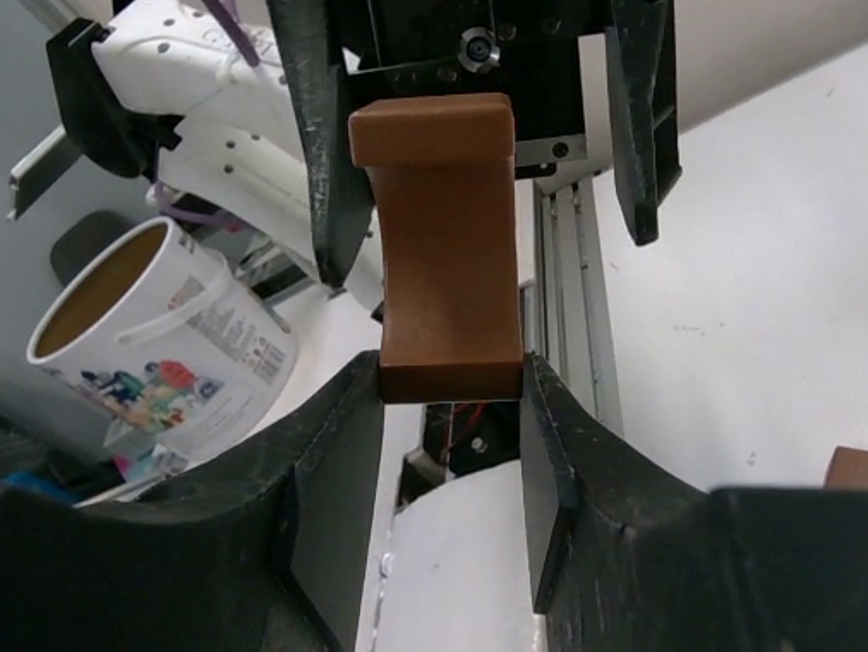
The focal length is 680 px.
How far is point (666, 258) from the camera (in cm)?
59.4
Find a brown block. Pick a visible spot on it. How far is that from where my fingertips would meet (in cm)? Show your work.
Where the fingertips would meet: pixel (451, 368), depth ≈ 14.9 cm
Brown block: pixel (434, 156), depth ≈ 12.1 cm
Ahead = object depth − fingertip depth = 12.1 − 14.9 = -2.8 cm
Right of the fingertips ≈ -0.2 cm
Down from the fingertips ≈ -4.2 cm
Straight-line distance = √(ahead² + right² + down²) = √((-2.8)² + (-0.2)² + (-4.2)²) = 5.1 cm
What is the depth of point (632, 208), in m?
0.185
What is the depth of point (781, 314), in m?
0.485
